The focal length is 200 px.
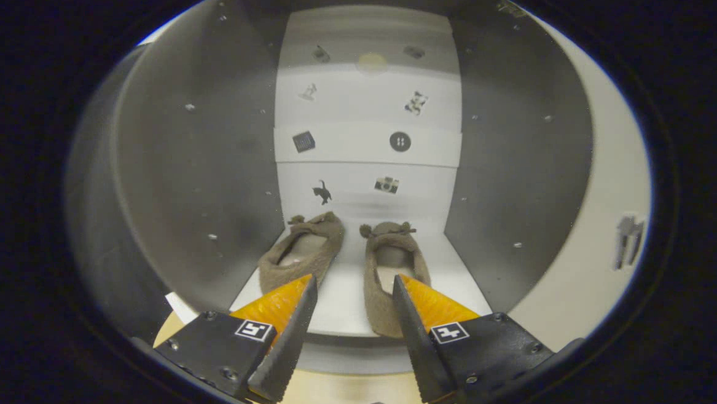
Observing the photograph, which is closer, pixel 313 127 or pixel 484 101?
pixel 484 101

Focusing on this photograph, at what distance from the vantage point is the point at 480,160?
10.76 inches

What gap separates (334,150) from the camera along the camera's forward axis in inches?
13.85

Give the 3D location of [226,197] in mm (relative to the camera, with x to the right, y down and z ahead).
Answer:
(-168, -7, 218)

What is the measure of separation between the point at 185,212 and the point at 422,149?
373 mm

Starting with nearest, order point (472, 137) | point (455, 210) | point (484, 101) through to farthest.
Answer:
point (484, 101) → point (472, 137) → point (455, 210)

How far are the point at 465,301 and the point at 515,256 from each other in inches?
4.16

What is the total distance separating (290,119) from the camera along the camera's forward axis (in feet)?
1.076

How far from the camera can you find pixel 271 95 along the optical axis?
0.293 metres

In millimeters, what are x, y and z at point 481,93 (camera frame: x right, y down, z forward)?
(197, -200, 232)

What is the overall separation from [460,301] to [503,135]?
0.888 ft

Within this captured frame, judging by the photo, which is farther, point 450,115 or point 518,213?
point 450,115

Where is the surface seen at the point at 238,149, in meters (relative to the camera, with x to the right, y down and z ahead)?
(-0.165, -0.084, 0.234)

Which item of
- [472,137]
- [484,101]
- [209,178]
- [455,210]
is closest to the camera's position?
[209,178]

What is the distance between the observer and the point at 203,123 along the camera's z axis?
0.155m

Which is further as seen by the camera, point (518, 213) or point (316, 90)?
point (316, 90)

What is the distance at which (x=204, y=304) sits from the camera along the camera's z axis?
0.499ft

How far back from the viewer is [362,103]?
1.041 ft

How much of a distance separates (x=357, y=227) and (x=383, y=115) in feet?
0.838

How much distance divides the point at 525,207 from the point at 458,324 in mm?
188

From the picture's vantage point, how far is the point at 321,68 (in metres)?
0.289

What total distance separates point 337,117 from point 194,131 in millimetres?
243

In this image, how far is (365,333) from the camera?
0.194 meters
